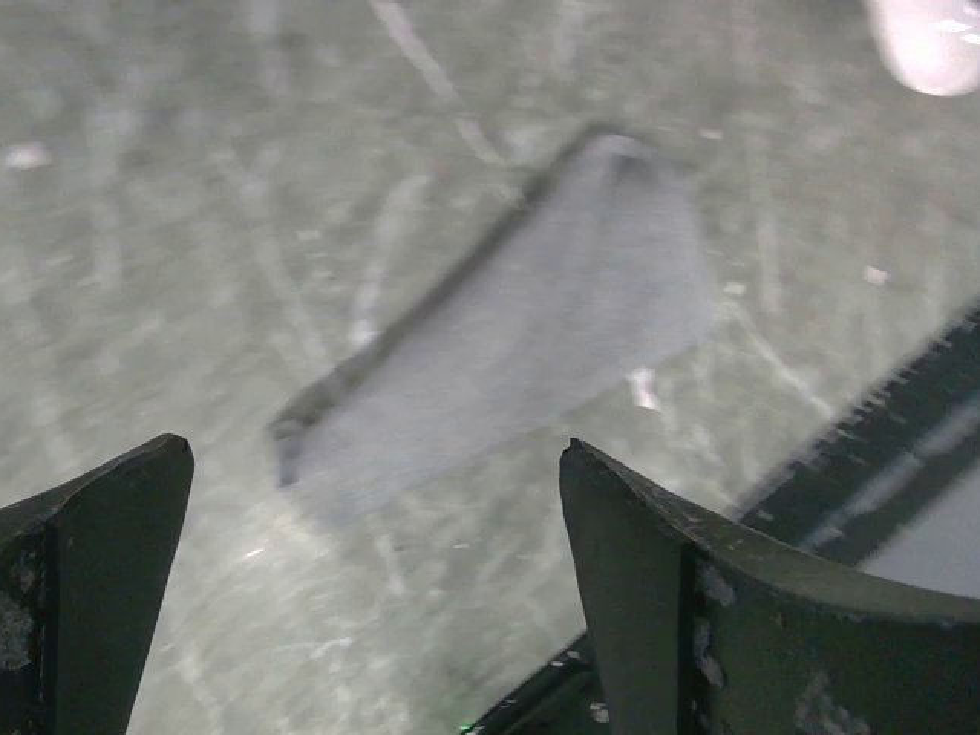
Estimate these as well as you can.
Operator: Side offset from my fingertips to the white curved spoon @ column 934, row 34? (Unit: cm)
Robot: Right 25.5 cm
Operator: Give the along-axis distance from the fingertip plane to the white curved spoon @ column 934, row 34. (Unit: cm)
Robot: 23.9 cm
